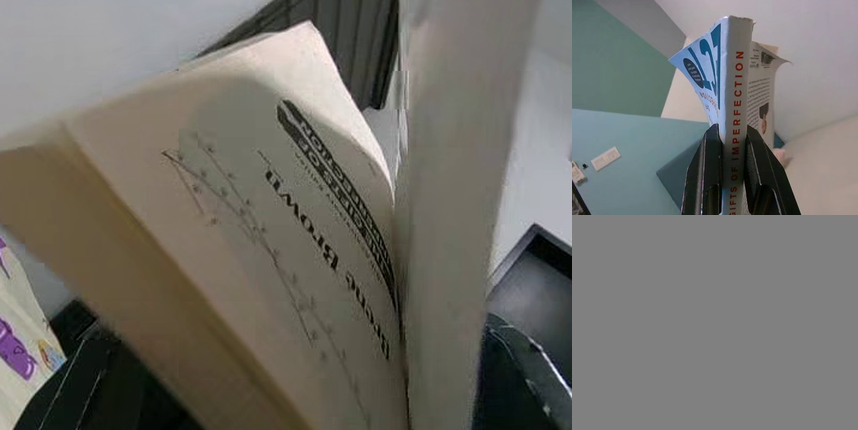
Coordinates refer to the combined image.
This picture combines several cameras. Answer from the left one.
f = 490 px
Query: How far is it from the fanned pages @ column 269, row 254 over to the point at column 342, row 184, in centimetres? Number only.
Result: 5.7
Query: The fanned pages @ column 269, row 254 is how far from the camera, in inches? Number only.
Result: 3.0
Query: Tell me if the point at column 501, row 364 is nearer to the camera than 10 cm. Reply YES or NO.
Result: YES
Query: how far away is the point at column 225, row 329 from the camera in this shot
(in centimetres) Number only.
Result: 6.6
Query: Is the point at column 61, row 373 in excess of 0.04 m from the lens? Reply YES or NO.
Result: YES
